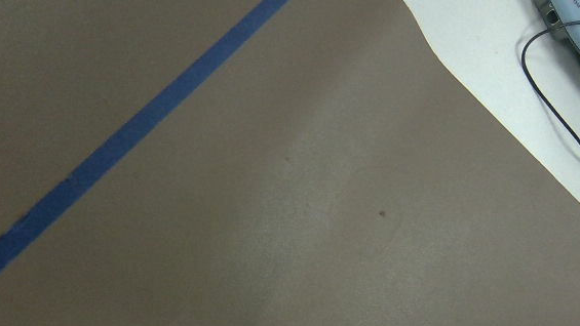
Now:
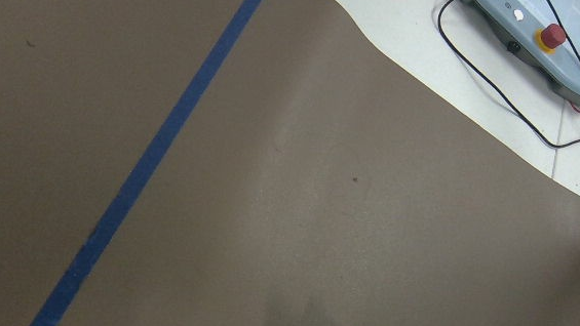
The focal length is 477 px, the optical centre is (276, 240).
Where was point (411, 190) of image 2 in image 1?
[452, 239]
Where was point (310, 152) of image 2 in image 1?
[331, 169]
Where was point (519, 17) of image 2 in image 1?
out of view
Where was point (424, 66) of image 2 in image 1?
[497, 101]
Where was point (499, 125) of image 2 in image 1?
[575, 183]
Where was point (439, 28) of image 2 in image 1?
[523, 62]
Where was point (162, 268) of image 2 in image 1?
[102, 280]
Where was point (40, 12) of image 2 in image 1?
out of view
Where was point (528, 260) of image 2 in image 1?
out of view
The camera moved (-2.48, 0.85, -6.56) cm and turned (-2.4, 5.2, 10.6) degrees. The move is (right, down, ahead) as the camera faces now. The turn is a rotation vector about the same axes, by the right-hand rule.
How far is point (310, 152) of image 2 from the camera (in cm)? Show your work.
In image 1: (331, 169)
Lens distortion: small
With the camera's turn undone = (331, 169) rotated by (2.4, -5.2, -10.6) degrees = (272, 144)
Parallax in x = 272 - 310 = -38 px
Pixels from centre = 272 - 276 = -4 px
Depth = (focal length * move right - pixels from centre * move ahead) / parallax = (477 * (-2.48) - (-4) * (-6.56)) / (-38) = (-1182.96 - 26.24) / (-38) = -1209.2 / (-38) = 31.8 cm
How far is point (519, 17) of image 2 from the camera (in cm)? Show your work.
In image 1: out of view, so can't triangulate
Depth by eye ≈ 60.4 cm
